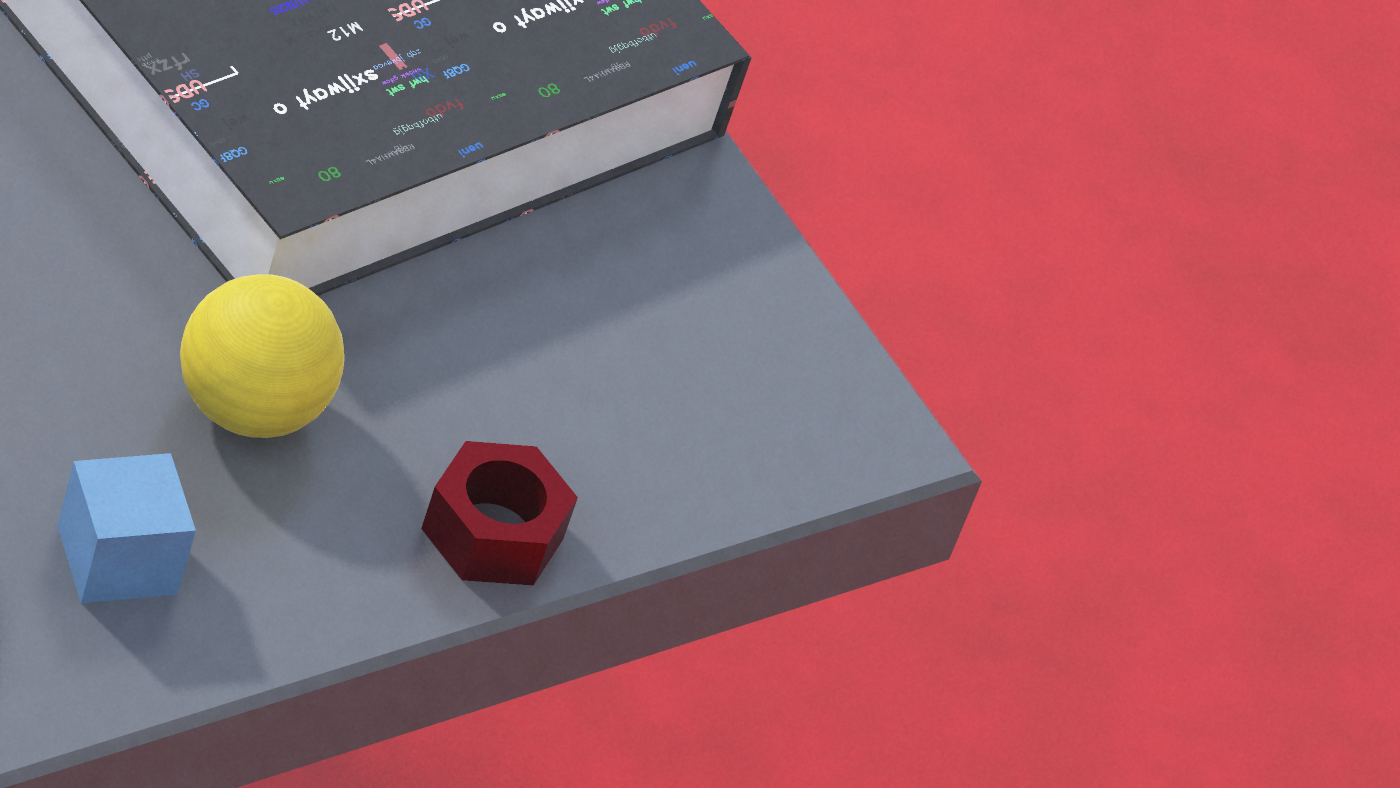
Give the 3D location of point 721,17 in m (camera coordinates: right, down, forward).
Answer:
(0.008, -0.145, 2.332)

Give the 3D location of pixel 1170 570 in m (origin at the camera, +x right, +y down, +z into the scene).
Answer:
(0.171, 0.064, 2.196)

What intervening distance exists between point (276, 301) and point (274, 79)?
7.0cm

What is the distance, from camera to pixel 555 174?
4.228 feet

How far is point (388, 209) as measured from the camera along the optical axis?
1.255 meters

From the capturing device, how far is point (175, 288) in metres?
1.250

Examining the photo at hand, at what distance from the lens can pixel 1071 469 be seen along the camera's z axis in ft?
7.275

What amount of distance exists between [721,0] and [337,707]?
1.161 metres

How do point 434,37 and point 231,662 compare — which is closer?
point 231,662

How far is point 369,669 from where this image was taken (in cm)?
119.7

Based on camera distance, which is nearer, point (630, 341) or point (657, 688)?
point (630, 341)

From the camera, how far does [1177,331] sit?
7.475 ft

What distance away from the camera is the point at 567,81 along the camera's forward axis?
1.281m

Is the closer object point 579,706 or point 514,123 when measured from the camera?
point 514,123

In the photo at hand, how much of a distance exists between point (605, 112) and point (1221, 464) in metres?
0.986

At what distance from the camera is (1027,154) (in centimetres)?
232.3

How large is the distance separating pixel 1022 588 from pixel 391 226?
3.067 ft
